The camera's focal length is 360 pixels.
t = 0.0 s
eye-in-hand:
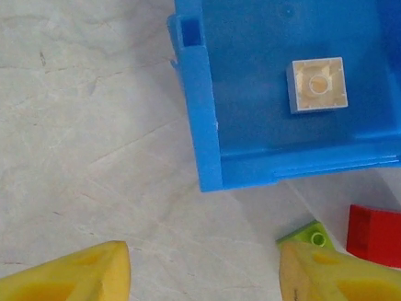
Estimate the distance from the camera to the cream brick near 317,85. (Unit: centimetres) 22.3 cm
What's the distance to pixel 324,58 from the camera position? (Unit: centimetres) 24.6 cm
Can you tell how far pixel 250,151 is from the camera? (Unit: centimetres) 24.4 cm
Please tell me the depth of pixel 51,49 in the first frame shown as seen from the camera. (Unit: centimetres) 25.0 cm
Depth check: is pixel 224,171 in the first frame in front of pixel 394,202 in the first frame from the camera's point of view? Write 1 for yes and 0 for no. 1
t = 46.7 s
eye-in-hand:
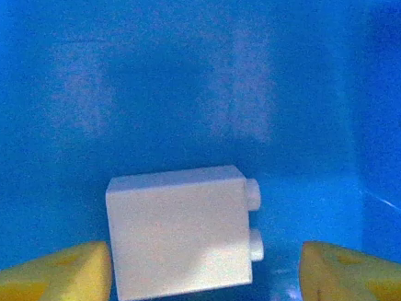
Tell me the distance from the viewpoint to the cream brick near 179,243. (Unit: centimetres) 9.9 cm
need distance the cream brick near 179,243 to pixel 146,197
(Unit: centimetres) 1.6 cm
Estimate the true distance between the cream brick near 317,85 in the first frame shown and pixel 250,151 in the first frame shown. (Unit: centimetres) 6.1 cm
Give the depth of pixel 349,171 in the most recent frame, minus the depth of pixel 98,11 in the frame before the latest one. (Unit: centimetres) -13.1 cm
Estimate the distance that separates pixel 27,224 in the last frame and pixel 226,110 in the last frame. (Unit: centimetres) 7.0 cm
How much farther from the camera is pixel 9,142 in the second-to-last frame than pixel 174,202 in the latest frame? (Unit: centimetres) 15.1 cm
